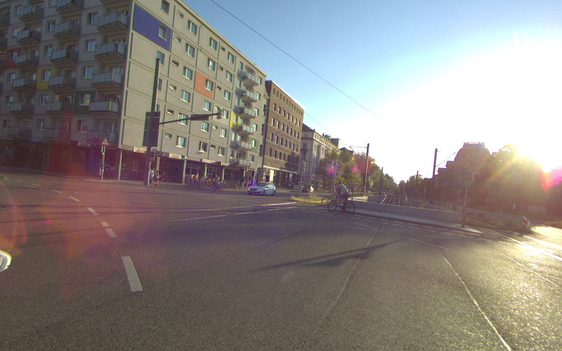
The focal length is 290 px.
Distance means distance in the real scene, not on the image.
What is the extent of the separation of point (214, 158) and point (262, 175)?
53.5ft

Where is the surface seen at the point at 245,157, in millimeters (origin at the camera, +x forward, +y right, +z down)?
(51415, -6635, -4366)

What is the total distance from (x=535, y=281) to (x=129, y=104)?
1296 inches

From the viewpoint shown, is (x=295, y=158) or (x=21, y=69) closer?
(x=21, y=69)

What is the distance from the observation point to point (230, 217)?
31.6 ft

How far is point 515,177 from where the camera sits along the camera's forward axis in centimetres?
7720

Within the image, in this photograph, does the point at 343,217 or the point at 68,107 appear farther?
the point at 68,107

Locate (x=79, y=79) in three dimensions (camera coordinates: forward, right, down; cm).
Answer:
(3105, -2177, -1075)

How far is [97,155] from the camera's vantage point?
30866 mm

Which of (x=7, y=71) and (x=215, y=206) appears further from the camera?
(x=7, y=71)

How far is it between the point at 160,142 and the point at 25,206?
1087 inches

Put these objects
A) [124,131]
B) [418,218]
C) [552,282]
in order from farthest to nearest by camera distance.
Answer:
[124,131], [418,218], [552,282]

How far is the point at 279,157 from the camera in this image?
6555cm

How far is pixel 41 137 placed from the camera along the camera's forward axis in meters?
32.3

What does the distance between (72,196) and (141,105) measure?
23.2 metres

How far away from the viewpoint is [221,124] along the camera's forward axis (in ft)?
144

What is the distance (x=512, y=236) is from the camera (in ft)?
48.2

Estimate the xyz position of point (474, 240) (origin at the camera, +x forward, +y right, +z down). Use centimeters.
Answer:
(1104, 732, 212)

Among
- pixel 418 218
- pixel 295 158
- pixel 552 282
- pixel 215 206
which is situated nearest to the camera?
pixel 552 282

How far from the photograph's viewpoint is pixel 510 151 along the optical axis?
78.0m

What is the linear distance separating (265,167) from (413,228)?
156ft

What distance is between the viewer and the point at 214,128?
42.8 meters

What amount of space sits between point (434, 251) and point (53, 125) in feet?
132
